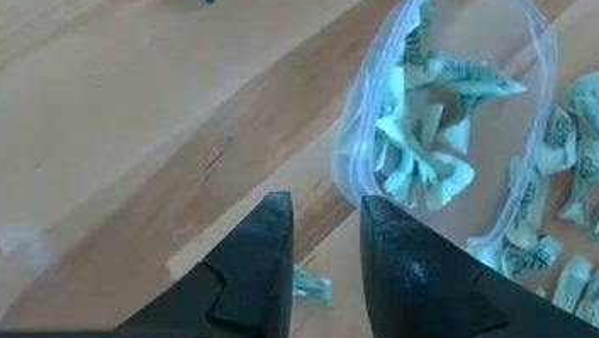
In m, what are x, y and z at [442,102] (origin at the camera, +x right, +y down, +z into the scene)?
(0.081, -0.038, 0.314)

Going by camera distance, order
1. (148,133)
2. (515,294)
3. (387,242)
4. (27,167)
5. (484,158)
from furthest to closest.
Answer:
(484,158) > (148,133) > (27,167) > (387,242) > (515,294)

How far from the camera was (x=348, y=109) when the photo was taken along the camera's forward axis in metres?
0.300

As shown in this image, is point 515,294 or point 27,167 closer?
point 515,294

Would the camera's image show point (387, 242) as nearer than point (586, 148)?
Yes

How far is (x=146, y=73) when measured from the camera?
0.836ft

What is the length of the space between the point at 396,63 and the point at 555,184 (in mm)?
148

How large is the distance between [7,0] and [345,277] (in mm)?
209

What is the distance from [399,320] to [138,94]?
195mm

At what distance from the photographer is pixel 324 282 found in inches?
11.31

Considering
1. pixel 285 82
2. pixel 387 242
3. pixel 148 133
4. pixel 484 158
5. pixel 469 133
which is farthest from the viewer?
pixel 484 158

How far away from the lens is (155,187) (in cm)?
25.4

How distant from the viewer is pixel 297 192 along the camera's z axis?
0.284 metres

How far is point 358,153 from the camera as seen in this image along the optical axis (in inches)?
11.59

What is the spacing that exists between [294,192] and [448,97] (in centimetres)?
10.7

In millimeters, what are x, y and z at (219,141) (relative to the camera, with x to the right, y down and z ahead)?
(-39, -14, 268)

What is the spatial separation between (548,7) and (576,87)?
0.191 feet

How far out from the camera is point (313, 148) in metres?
0.290

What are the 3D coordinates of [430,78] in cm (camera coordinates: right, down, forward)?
(7.3, -5.1, 30.9)

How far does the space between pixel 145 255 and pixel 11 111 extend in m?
0.086

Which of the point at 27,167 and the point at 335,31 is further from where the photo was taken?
the point at 335,31

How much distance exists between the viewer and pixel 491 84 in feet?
1.011

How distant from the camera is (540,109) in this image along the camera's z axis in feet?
1.190
